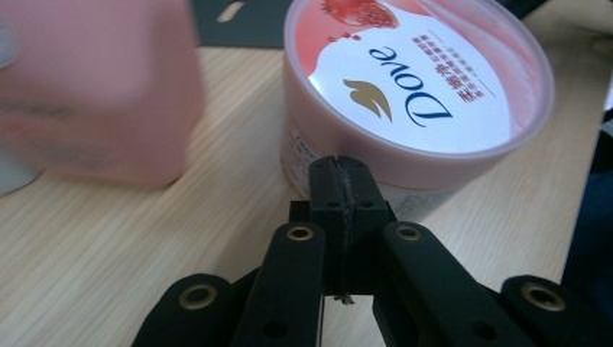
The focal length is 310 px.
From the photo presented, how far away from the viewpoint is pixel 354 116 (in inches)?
3.48

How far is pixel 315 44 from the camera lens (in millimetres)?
108

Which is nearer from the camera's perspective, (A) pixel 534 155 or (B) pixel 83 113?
(B) pixel 83 113

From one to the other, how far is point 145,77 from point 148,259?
0.256ft

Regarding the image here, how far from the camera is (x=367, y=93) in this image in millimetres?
103

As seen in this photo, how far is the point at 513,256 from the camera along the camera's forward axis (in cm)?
15.3

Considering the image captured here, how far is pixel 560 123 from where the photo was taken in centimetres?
19.9

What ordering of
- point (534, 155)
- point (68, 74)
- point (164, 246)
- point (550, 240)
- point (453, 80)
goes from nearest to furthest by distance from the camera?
point (68, 74), point (453, 80), point (164, 246), point (550, 240), point (534, 155)

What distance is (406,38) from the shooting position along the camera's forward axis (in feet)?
0.38

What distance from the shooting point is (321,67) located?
0.10 metres

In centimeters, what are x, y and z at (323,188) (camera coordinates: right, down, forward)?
(0.4, 0.4, 8.5)

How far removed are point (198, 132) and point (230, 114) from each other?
0.065 ft

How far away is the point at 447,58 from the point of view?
0.369 ft

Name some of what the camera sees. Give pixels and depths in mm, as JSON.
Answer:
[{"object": "pink bottle", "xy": [93, 87], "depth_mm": 90}, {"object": "tub", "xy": [421, 87], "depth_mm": 105}]

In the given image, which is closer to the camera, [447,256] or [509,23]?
[447,256]

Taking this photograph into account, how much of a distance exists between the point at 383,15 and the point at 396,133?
0.173 feet

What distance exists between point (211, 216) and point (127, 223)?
3.7 cm

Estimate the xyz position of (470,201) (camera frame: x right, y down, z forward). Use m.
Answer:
(0.086, 0.015, 0.165)
